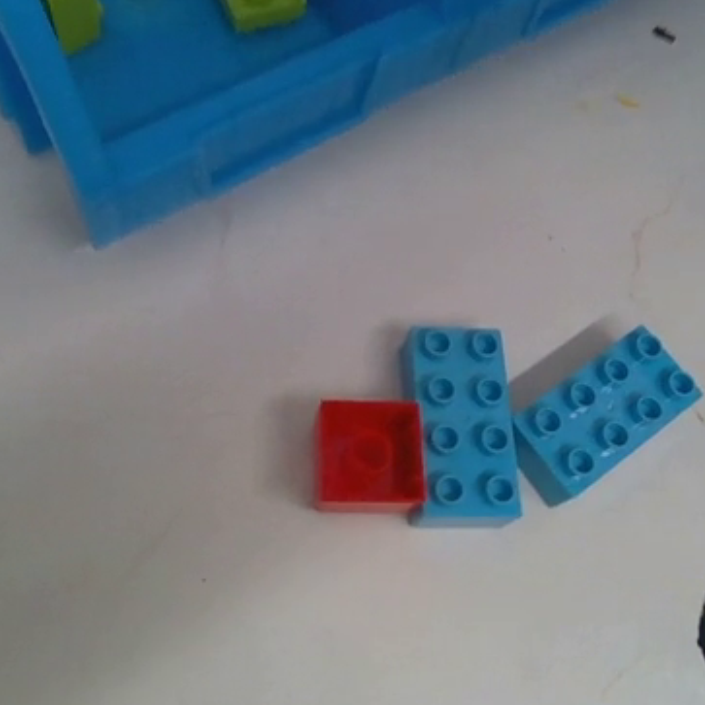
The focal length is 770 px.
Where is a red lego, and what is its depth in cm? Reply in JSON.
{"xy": [368, 457], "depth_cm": 23.4}
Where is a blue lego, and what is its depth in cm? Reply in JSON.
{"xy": [463, 424], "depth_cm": 24.4}
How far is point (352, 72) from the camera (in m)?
0.257
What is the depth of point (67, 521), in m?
0.238
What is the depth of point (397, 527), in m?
0.248
